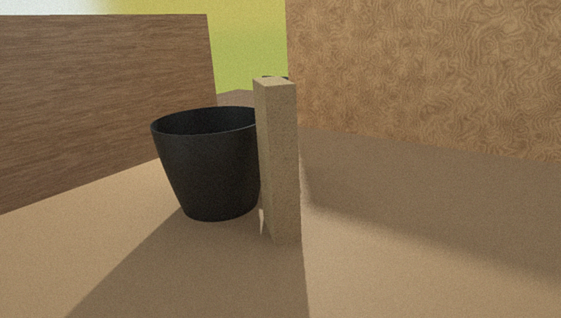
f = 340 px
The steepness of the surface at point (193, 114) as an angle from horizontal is 86 degrees.
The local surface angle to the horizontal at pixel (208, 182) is 79 degrees.
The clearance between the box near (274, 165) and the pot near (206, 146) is 0.6cm.
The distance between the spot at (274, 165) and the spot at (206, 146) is 10.7cm.
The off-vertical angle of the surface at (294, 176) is 0 degrees.
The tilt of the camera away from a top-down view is 69 degrees.
